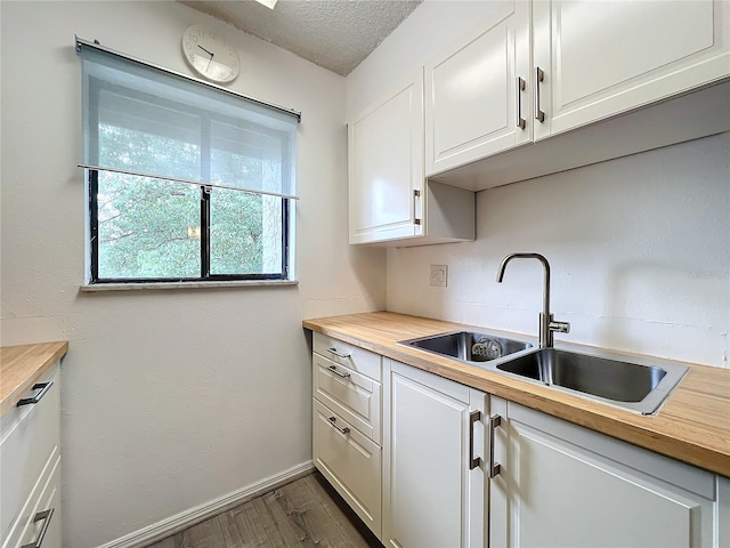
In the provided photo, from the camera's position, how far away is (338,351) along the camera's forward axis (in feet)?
5.18

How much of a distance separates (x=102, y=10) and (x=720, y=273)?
251cm

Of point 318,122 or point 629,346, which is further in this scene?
point 318,122

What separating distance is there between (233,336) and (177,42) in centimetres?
146

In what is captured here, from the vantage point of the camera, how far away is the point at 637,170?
1103mm

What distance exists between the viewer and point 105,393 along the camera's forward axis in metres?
1.32

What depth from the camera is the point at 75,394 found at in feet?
4.14

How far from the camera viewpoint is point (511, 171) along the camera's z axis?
133 cm

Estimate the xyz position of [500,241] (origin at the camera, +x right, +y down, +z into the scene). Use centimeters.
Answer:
(67, -16, 152)

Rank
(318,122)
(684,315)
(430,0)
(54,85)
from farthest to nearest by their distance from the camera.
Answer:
(318,122) → (430,0) → (54,85) → (684,315)

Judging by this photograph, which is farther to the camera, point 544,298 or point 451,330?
point 451,330

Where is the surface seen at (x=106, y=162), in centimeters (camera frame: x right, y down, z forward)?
(-108, -47, 129)

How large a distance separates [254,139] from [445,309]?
1.42m

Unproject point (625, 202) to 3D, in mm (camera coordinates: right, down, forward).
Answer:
(955, -261, 1129)

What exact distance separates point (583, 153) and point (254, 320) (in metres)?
1.65

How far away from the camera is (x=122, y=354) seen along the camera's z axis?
1.35 m

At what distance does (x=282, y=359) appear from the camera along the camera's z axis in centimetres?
178

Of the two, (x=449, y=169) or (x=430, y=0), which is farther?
(x=430, y=0)

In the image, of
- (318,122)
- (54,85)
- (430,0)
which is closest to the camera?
(54,85)

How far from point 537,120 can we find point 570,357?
2.81 feet

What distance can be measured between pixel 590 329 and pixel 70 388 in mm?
2103

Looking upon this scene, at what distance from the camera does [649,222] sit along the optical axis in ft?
3.53

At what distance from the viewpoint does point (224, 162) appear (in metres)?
1.58
